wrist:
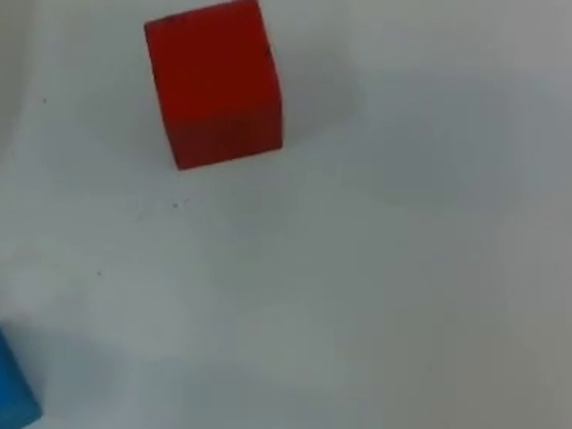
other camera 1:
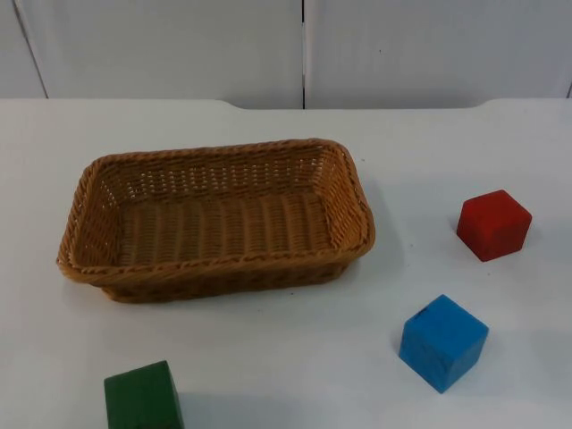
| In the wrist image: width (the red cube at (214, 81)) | 4.8 cm |
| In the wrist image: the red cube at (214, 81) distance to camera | 37.4 cm |
